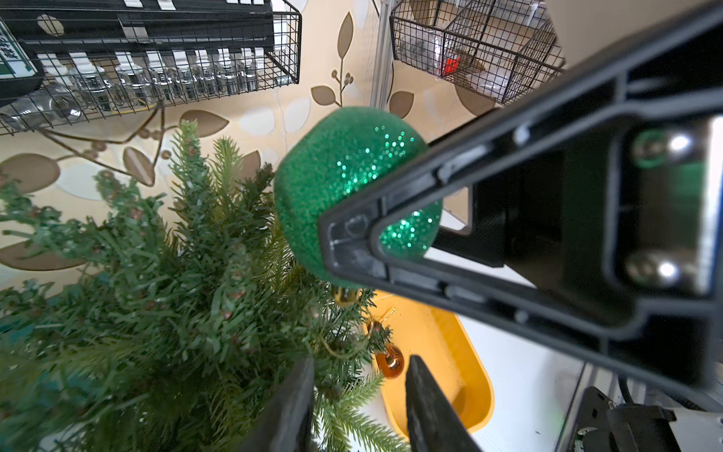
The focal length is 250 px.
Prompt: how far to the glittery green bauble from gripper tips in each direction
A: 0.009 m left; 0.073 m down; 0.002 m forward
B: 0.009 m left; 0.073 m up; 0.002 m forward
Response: B

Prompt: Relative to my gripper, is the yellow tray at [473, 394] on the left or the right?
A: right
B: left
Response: A

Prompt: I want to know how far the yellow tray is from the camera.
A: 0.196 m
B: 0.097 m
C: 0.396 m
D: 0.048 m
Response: C

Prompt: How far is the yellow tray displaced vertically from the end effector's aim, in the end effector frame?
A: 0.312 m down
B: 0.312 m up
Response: A

